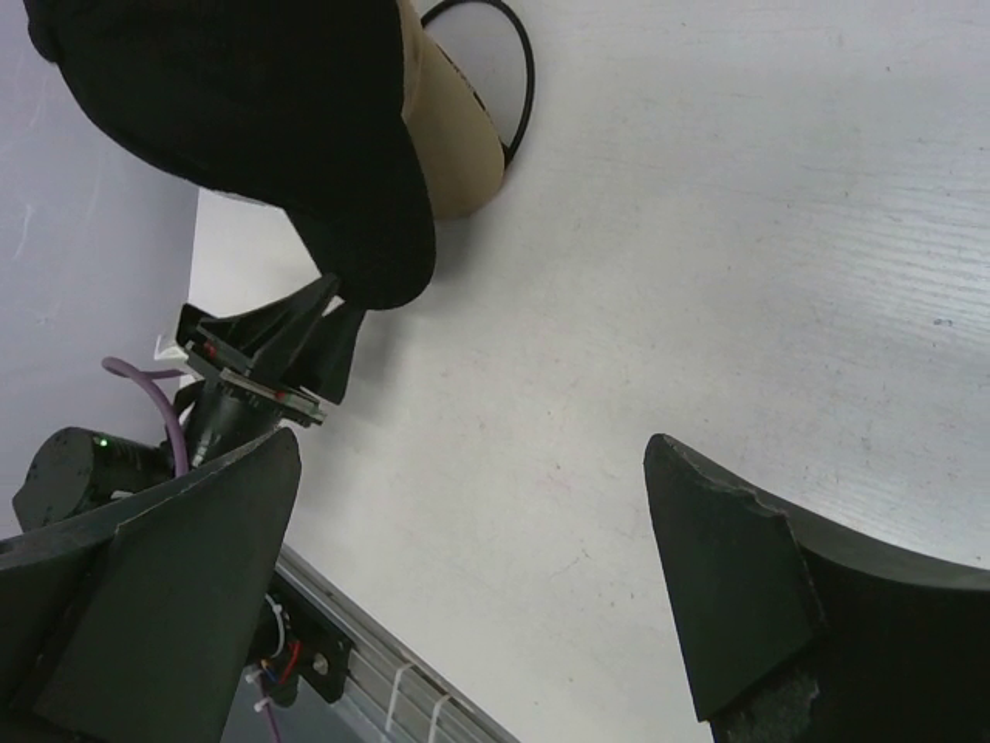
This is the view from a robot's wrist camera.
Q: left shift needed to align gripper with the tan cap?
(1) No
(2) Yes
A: (2)
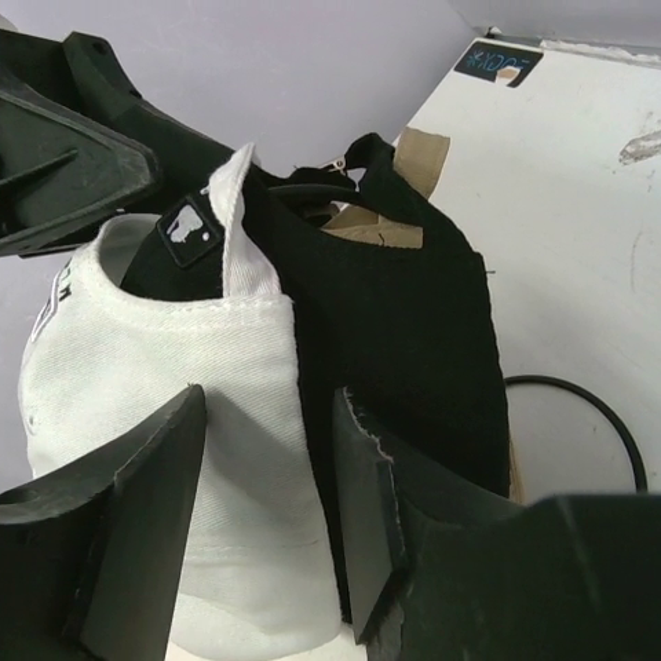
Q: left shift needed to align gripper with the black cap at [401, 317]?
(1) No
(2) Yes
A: (1)
